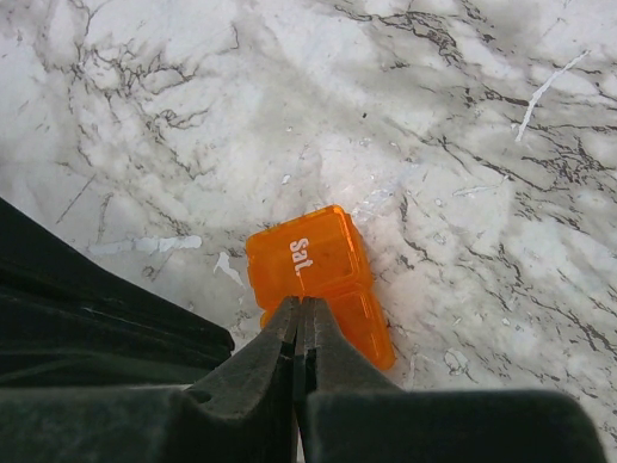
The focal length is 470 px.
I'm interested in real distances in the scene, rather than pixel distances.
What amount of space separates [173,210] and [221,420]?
0.603ft

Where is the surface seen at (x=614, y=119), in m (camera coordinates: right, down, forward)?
(0.106, -0.039, 0.159)

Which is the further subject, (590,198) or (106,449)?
(590,198)

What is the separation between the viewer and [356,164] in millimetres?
190

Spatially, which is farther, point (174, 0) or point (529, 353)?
point (174, 0)

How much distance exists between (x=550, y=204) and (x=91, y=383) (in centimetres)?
15.5

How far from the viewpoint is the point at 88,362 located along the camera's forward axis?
0.11 m

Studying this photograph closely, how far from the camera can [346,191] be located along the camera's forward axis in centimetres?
18.7

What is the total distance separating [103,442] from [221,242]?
17.1 centimetres

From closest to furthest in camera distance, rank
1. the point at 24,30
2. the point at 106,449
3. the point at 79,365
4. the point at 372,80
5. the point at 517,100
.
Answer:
the point at 106,449 → the point at 79,365 → the point at 517,100 → the point at 372,80 → the point at 24,30

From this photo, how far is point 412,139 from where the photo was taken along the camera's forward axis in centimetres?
18.4

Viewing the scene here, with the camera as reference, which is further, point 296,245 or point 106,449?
point 296,245

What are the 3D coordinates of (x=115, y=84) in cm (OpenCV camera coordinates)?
(-10.3, -7.8, 25.5)

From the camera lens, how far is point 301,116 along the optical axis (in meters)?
0.21

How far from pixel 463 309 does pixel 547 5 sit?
12.3 centimetres

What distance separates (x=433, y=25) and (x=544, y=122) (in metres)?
0.06

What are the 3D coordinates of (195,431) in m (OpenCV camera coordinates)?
(-0.008, 0.015, 0.034)

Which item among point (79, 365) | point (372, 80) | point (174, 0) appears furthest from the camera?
point (174, 0)

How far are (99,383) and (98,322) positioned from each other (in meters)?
0.04

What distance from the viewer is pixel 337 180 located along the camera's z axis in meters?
0.19

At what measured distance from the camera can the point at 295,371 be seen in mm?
87

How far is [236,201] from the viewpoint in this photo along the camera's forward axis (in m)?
0.20

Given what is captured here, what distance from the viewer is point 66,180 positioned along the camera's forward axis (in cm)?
24.6
